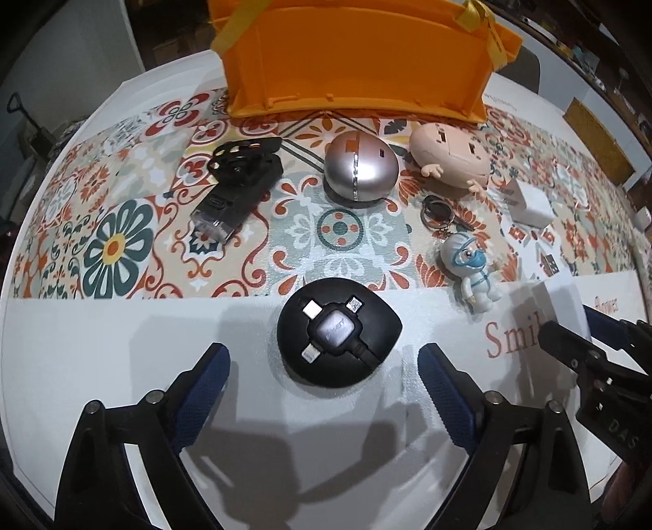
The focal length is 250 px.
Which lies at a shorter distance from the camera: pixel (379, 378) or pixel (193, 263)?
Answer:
Pixel (379, 378), it seems.
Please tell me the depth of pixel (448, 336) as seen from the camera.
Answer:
Its depth is about 135 mm.
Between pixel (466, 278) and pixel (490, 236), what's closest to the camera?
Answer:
Pixel (466, 278), I think.
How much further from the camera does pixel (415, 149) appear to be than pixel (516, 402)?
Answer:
Roughly 44 mm.
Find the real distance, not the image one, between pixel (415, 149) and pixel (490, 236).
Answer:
It comes to 89 mm.
